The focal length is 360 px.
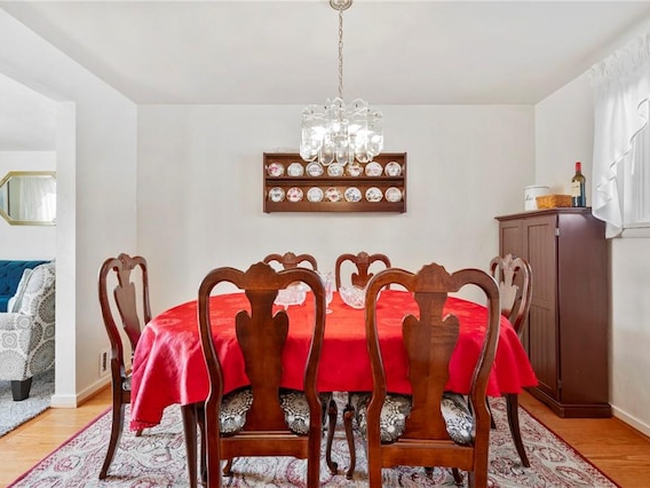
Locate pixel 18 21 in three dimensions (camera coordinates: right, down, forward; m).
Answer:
(-1.78, -1.29, 2.11)

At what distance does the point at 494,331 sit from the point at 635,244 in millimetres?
1751

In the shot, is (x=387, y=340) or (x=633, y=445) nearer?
(x=387, y=340)

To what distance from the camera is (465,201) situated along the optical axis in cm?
338

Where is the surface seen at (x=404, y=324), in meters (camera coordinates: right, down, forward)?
(0.27, 0.28, 1.25)

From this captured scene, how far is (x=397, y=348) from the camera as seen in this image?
1395mm

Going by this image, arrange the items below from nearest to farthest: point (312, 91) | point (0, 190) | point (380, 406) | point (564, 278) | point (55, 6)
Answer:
point (380, 406) < point (55, 6) < point (564, 278) < point (312, 91) < point (0, 190)

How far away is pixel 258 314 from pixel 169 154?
106 inches

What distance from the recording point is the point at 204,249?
3.41 m

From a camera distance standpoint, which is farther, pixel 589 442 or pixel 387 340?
pixel 589 442

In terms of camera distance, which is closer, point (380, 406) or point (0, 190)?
point (380, 406)

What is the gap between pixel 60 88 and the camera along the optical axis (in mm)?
2533

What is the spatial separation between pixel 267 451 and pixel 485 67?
9.11 feet

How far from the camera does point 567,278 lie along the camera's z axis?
249cm

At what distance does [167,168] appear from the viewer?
341cm

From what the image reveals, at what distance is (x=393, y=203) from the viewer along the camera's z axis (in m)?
3.27

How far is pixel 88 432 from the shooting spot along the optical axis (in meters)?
2.23

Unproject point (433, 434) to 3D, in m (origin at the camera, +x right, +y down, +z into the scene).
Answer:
(0.39, 0.68, 1.30)

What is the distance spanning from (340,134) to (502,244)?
2047 millimetres

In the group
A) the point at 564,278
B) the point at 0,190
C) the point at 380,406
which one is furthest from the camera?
the point at 0,190

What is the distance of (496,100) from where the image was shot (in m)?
3.24

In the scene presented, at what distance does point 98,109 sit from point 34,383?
229 cm

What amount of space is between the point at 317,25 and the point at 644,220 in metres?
2.32
